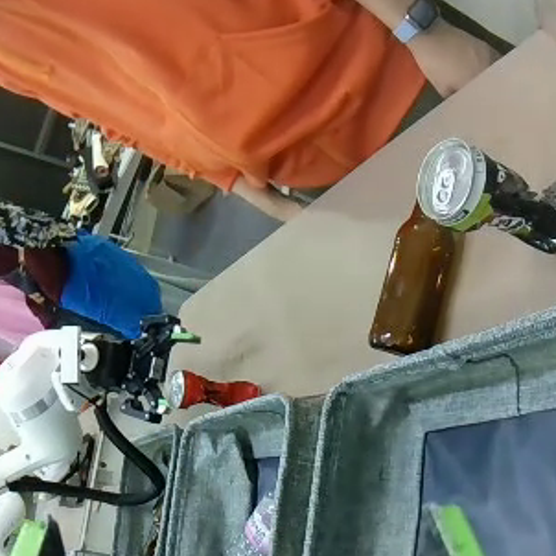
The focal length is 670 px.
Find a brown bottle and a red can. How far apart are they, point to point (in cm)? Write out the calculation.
Brown bottle: at (418, 273), depth ≈ 55.9 cm
Red can: at (190, 389), depth ≈ 85.7 cm
Gap in the image plane ≈ 24.2 cm
Depth gap = 85.7 − 55.9 = 29.8 cm
Straight-line distance = √(gap in the image plane² + depth gap²) = √(24.2² + 29.8²) = 38.4 cm
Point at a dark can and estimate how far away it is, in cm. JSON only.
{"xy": [468, 192], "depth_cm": 38.9}
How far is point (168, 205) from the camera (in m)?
4.265
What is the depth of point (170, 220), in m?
4.454
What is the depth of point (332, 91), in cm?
76.9
